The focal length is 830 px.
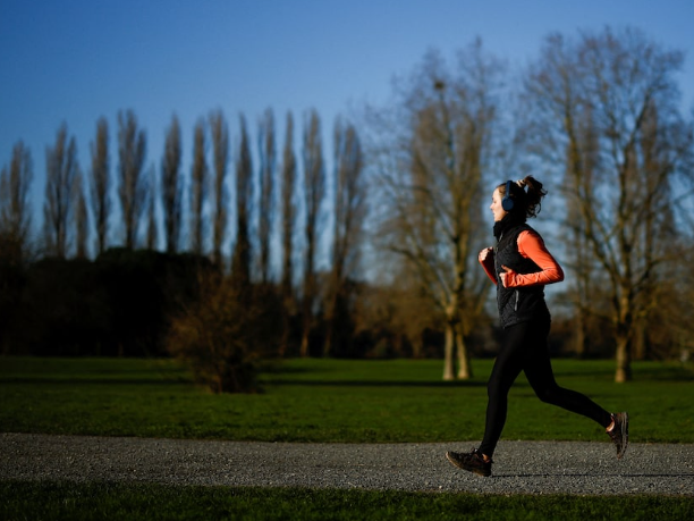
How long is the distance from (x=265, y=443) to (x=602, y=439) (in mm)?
4275

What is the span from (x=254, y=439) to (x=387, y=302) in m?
29.3

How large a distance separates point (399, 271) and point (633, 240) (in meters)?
9.95

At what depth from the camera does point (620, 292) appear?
3607cm

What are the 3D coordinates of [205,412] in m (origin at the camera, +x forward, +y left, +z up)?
(14.56, 2.47, -2.66)

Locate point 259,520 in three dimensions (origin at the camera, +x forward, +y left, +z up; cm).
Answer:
(506, 54, -158)

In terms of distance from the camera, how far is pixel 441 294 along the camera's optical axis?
1416 inches

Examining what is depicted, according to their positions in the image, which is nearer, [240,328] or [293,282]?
[240,328]

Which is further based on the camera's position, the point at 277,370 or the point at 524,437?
the point at 277,370

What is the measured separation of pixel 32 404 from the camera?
15693mm

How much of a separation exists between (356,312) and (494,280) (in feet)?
186

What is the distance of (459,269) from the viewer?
117ft

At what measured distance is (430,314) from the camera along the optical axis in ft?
126

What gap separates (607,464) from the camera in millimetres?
7815

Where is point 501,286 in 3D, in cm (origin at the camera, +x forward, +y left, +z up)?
(655, -123, -21)

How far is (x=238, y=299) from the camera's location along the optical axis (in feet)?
69.2

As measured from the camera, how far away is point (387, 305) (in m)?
43.1

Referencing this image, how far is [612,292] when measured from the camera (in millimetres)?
35208

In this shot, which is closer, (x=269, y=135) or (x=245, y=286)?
(x=245, y=286)

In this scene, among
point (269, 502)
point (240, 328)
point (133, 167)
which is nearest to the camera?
point (269, 502)

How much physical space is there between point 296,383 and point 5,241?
15.3m

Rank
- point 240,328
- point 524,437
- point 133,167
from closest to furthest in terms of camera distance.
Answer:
1. point 524,437
2. point 240,328
3. point 133,167

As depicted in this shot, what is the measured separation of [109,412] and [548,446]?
790 centimetres
